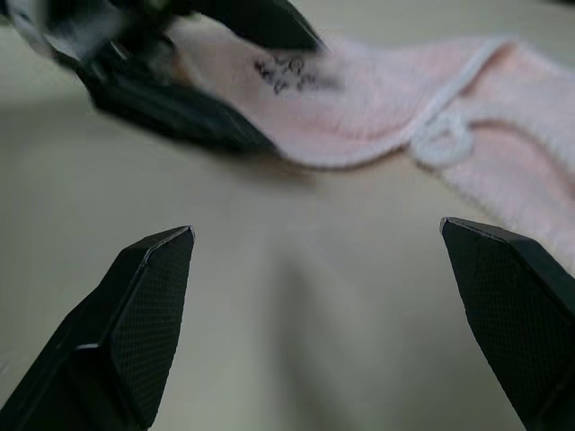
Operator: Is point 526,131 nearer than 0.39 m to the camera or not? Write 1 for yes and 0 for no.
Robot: 1
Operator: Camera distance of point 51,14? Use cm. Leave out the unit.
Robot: 13.8
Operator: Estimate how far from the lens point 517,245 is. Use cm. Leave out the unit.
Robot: 7.1
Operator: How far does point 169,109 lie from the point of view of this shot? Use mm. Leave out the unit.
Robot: 129
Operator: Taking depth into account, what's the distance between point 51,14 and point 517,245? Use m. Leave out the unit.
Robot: 0.176
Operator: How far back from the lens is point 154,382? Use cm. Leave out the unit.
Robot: 6.9
